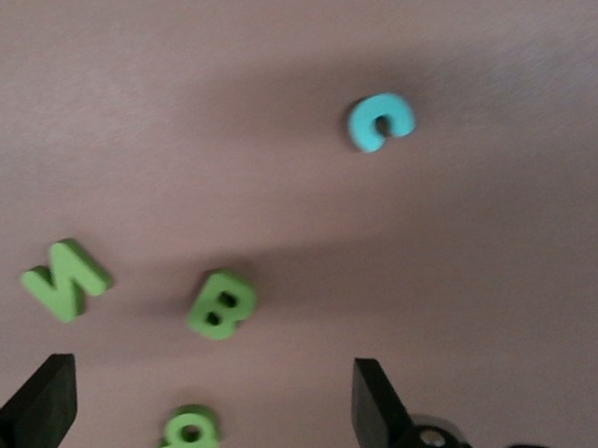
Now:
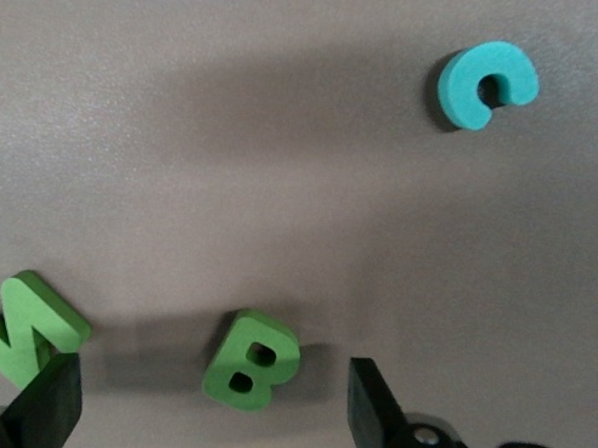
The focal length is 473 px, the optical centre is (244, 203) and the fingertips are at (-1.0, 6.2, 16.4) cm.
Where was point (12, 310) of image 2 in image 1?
[57, 265]
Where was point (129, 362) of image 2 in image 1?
[138, 303]
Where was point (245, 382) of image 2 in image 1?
[216, 318]
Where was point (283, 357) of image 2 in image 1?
[244, 301]
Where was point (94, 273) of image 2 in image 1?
[115, 241]
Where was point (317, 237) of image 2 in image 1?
[268, 220]
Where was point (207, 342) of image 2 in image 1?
[191, 290]
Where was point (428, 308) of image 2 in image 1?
[343, 272]
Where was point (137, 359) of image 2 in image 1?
[144, 301]
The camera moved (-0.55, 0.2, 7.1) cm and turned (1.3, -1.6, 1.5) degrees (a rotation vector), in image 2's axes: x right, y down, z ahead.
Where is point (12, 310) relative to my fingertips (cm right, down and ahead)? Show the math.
Match in image 1: (57, 265)
Lens distortion: small
Corrected for the turn = (57, 265) rotated by (-1.3, 1.6, -1.5) degrees = (73, 280)
Disparity in x = 73 − 12 = 61 px
Pixels from centre = 73 − 244 = -171 px
Depth = (focal length × move right − pixels from centre × move ahead) ÷ disparity = (473 × (-0.55) − (-171) × 7.1) ÷ 61 = (-260.15 − (-1214.1)) ÷ 61 = 953.95 ÷ 61 = 15.6 cm
Right of the camera = (x − centre x) × depth ÷ focal length = (12 − 244) × 15.6 ÷ 473 = -7.7 cm
Down from the camera = (y − centre y) × depth ÷ focal length = (310 − 203) × 15.6 ÷ 473 = 3.5 cm
Offset = (right, down, depth) − fingertips = (-7.7, 3.5, 15.6) − (-1.0, 6.2, 16.4) = (-6.7, -2.7, -0.8) cm
Between the fingers? no
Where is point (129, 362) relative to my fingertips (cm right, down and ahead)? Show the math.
Match in image 1: (138, 303)
Lens distortion: small
Corrected for the turn = (138, 303) rotated by (-1.3, 1.6, -1.5) degrees = (154, 316)
Disparity in y = 316 − 362 = -46 px
Pixels from centre = 316 − 203 = 113 px
Depth = (focal length × move down − pixels from centre × move ahead) ÷ disparity = (473 × 0.2 − 113 × 7.1) ÷ (-46) = (94.6 − 802.3) ÷ (-46) = -707.7 ÷ (-46) = 15.4 cm
Right of the camera = (x − centre x) × depth ÷ focal length = (129 − 244) × 15.4 ÷ 473 = -3.7 cm
Down from the camera = (y − centre y) × depth ÷ focal length = (362 − 203) × 15.4 ÷ 473 = 5.2 cm
Offset = (right, down, depth) − fingertips = (-3.7, 5.2, 15.4) − (-1.0, 6.2, 16.4) = (-2.7, -1.0, -1.0) cm
Between the fingers? maybe
